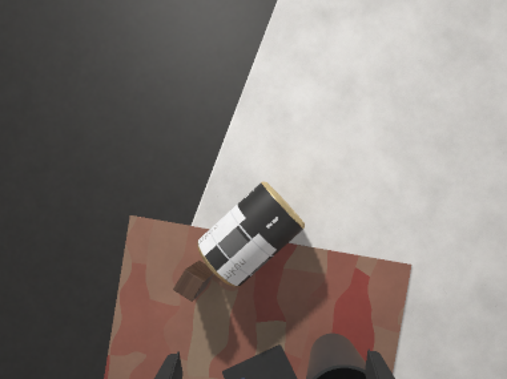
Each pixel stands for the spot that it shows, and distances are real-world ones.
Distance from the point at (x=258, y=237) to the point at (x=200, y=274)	8.9 cm
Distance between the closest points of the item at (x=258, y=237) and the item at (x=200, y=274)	1.7 cm
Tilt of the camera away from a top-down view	7°
